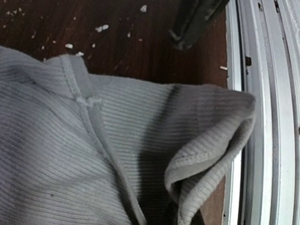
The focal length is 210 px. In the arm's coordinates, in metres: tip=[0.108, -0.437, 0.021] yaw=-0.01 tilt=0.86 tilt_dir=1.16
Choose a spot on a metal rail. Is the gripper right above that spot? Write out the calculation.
Metal rail: pixel (269, 135)
Where the gripper would land: (174, 206)
Error right in the image ~ 0.078 m
Error up in the image ~ 0.045 m
Image right, in the arm's axes = (cos(yaw), sin(yaw)) = (cos(-0.01), sin(-0.01)) = (1.000, -0.010)
Image up, in the arm's axes = (-sin(yaw), cos(yaw)) = (0.010, 1.000)
Move = error right * image right + error up * image up = 0.078 * (1.000, -0.010) + 0.045 * (0.010, 1.000) = (0.078, 0.044) m
Goal = tip + move = (0.108, -0.437) + (0.078, 0.044) = (0.186, -0.393) m
Distance to move = sqrt(0.078**2 + 0.044**2) = 0.090 m
Lined up (within 0.02 m)? 0.090 >= 0.02, so no
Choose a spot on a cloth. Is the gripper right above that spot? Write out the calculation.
Cloth: pixel (50, 165)
Where the gripper would land: (174, 206)
Error right in the image ~ -0.061 m
Error up in the image ~ 0.017 m
Image right, in the arm's axes = (cos(yaw), sin(yaw)) = (cos(-0.01), sin(-0.01)) = (1.000, -0.010)
Image up, in the arm's axes = (-sin(yaw), cos(yaw)) = (0.010, 1.000)
Move = error right * image right + error up * image up = -0.061 * (1.000, -0.010) + 0.017 * (0.010, 1.000) = (-0.061, 0.018) m
Goal = tip + move = (0.108, -0.437) + (-0.061, 0.018) = (0.047, -0.419) m
Distance to move = sqrt((-0.061)**2 + 0.018**2) = 0.064 m
Lined up (within 0.02 m)? 0.064 >= 0.02, so no
